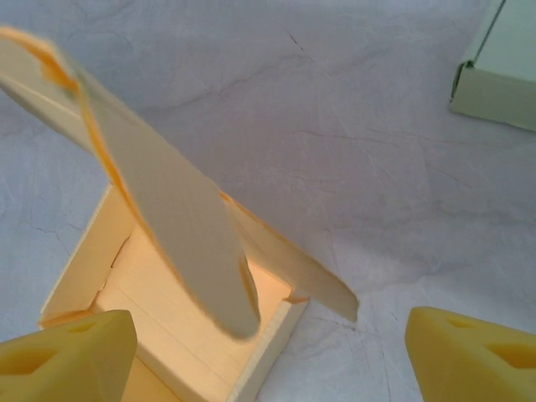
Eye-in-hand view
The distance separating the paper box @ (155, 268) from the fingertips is 16.9 centimeters.
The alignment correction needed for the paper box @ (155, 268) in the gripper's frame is 8.2 centimeters left and 7.7 centimeters down.
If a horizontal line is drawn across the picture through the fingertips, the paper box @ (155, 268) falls above it.
